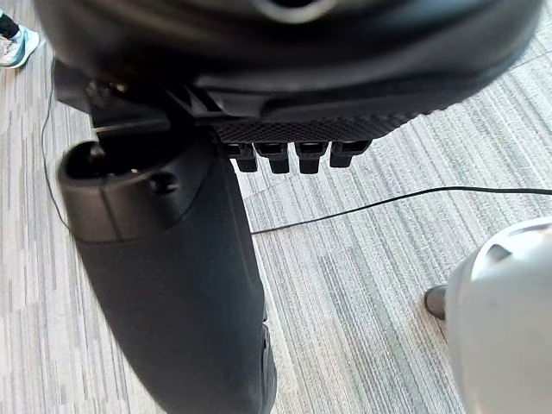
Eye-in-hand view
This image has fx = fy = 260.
the surface at [396, 349] to the surface at [226, 81] straight line - 64.3 centimetres.
front-most of the surface at [331, 310], the surface at [226, 81] - The surface at [226, 81].
the surface at [237, 141] z distance from camera - 6.9 centimetres.
the surface at [369, 226] depth - 59.5 centimetres.
the surface at [229, 37] camera distance - 3.7 centimetres.
depth of the surface at [444, 121] - 57.4 centimetres.
distance camera to the surface at [396, 349] - 54.7 centimetres.
straight-line distance the surface at [331, 310] to the surface at [237, 141] - 60.9 centimetres.
